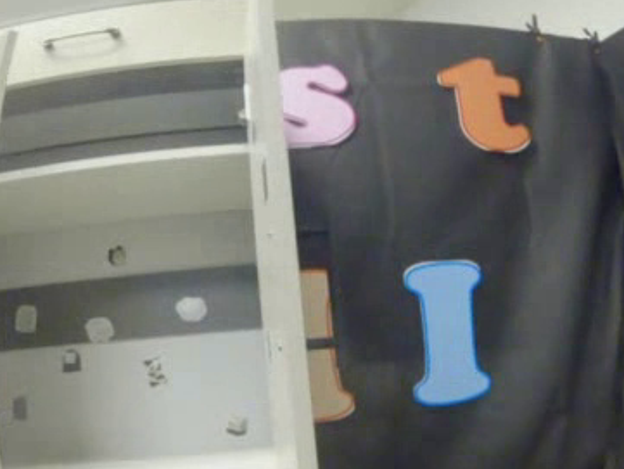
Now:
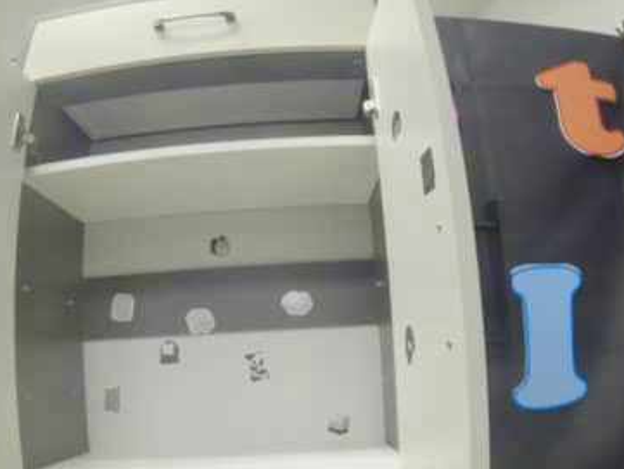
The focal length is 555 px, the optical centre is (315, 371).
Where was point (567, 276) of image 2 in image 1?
[466, 271]
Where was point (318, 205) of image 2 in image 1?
[208, 212]
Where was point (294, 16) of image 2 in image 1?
[176, 29]
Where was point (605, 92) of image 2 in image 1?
[509, 87]
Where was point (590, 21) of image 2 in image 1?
[501, 17]
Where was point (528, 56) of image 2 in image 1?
[430, 55]
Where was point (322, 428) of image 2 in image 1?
[221, 430]
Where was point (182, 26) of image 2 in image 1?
[71, 44]
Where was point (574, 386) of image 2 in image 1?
[476, 381]
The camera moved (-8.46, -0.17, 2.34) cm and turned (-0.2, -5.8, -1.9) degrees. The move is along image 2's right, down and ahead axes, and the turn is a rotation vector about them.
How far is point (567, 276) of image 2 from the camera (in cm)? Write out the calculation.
Match in image 1: (466, 271)
Lens distortion: too large to triangulate
Depth ≈ 100.7 cm
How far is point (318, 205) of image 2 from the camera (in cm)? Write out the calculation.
Match in image 1: (208, 212)
Lens distortion: too large to triangulate
Depth ≈ 91.3 cm
